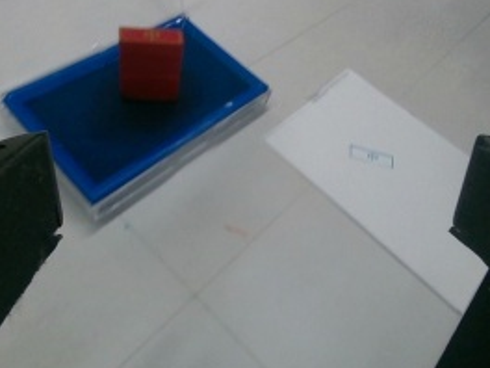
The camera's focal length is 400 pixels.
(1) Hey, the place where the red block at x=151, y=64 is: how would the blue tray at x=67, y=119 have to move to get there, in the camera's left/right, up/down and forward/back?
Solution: 0.046 m right / 0.028 m up / 0.006 m back.
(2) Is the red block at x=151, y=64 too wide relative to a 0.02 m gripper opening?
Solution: Yep.
